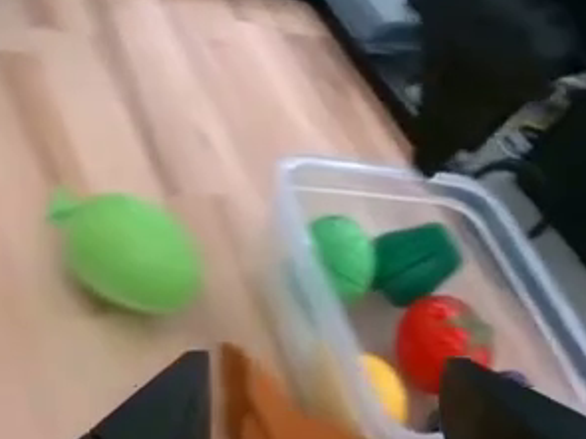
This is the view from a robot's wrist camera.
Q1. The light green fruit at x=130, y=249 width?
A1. 69 millimetres

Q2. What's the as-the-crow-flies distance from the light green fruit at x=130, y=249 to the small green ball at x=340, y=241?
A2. 115 millimetres

